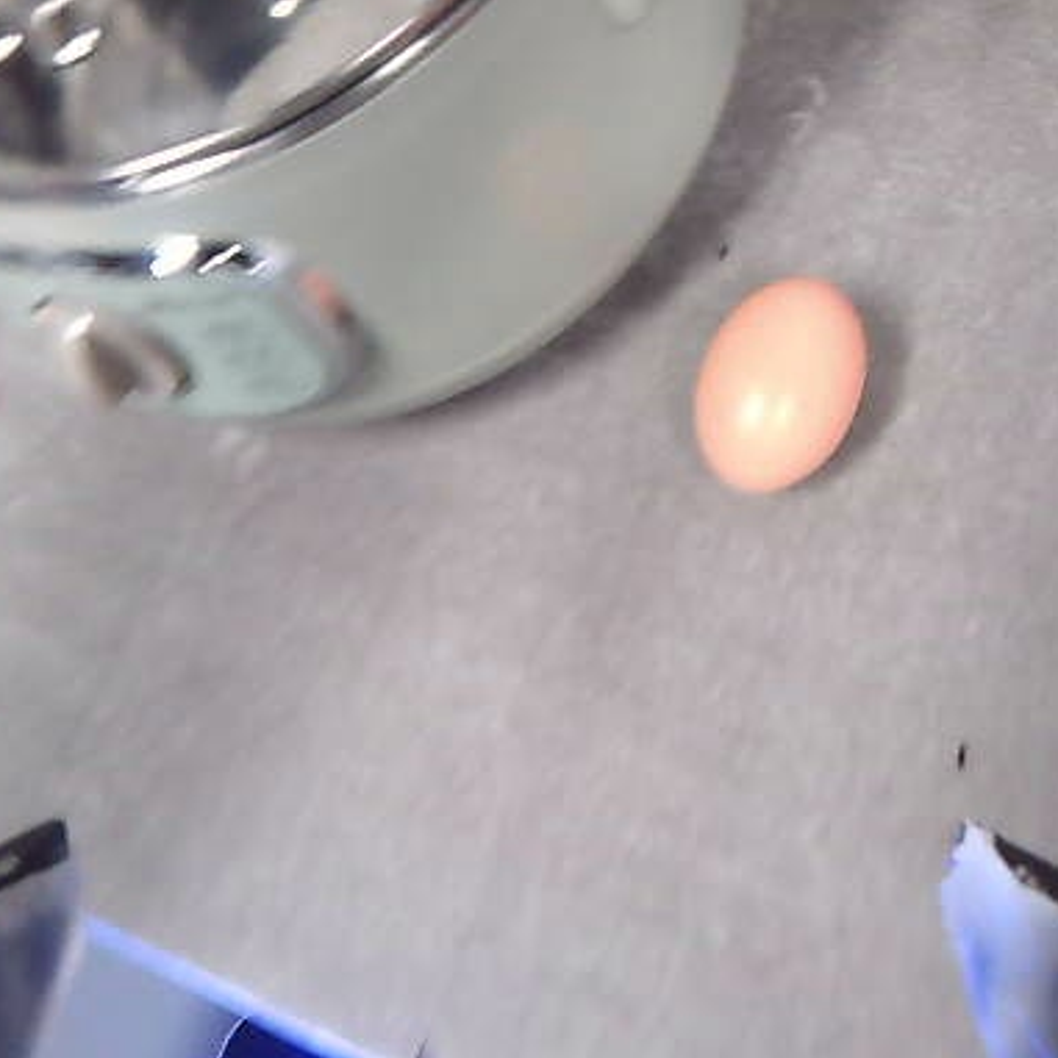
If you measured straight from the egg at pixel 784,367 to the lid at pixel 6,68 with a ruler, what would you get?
20 centimeters

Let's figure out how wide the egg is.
4 centimeters

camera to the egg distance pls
32 centimeters

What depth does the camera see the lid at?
28 centimeters

